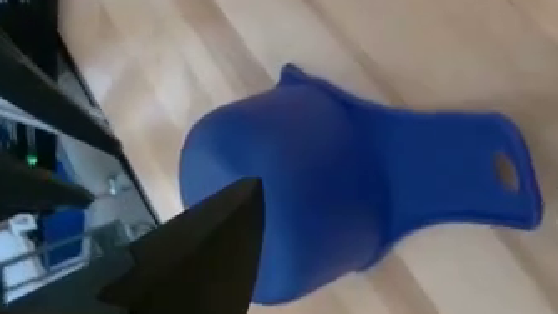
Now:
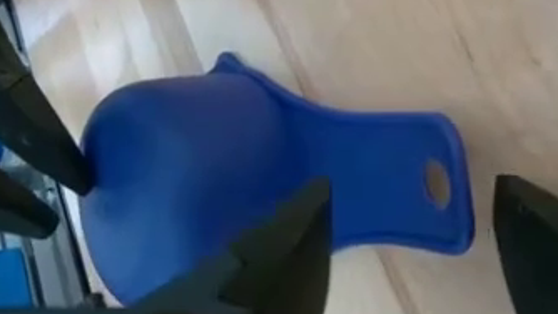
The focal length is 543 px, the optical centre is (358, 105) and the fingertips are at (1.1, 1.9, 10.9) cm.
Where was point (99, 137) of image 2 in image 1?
[188, 169]
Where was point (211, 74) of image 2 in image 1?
[279, 87]
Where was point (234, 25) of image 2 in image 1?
[287, 28]
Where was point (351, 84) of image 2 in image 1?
[407, 49]
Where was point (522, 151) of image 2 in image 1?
out of view
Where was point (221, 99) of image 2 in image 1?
[291, 112]
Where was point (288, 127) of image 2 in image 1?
[358, 131]
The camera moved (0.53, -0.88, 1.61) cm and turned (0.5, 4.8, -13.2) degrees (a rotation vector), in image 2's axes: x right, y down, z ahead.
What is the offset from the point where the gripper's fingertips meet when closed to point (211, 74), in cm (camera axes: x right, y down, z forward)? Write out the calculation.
Same point in image 1: (279, 87)
Lens distortion: small
With the camera's turn undone = (279, 87) rotated by (-0.5, -4.8, 13.2) degrees = (238, 68)
Parallax in x = 238 − 211 = 27 px
Pixels from centre = 238 − 358 = -120 px
Depth = (focal length × move right − pixels from centre × move ahead) ÷ parallax = (543 × 0.53 − (-120) × 1.61) ÷ 27 = (287.79 − (-193.2)) ÷ 27 = 480.99 ÷ 27 = 17.8 cm
Right of the camera = (x − centre x) × depth ÷ focal length = (211 − 358) × 17.8 ÷ 543 = -4.8 cm
Down from the camera = (y − centre y) × depth ÷ focal length = (74 − 105) × 17.8 ÷ 543 = -1.0 cm
Offset = (right, down, depth) − fingertips = (-4.8, -1.0, 17.8) − (1.1, 1.9, 10.9) = (-5.9, -2.9, 6.9) cm
Would the fingertips close on that exact spot? no
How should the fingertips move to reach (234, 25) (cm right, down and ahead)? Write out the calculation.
Same point in image 1: (287, 28)
Lens distortion: small
With the camera's turn undone = (287, 28) rotated by (-0.5, -4.8, 13.2) degrees = (260, 12)
Parallax in x = 260 − 234 = 26 px
Pixels from centre = 260 − 358 = -98 px
Depth = (focal length × move right − pixels from centre × move ahead) ÷ parallax = (543 × 0.53 − (-98) × 1.61) ÷ 26 = (287.79 − (-157.78)) ÷ 26 = 445.57 ÷ 26 = 17.1 cm
Right of the camera = (x − centre x) × depth ÷ focal length = (234 − 358) × 17.1 ÷ 543 = -3.9 cm
Down from the camera = (y − centre y) × depth ÷ focal length = (25 − 105) × 17.1 ÷ 543 = -2.5 cm
Offset = (right, down, depth) − fingertips = (-3.9, -2.5, 17.1) − (1.1, 1.9, 10.9) = (-5.0, -4.4, 6.2) cm
Would the fingertips close on that exact spot? no
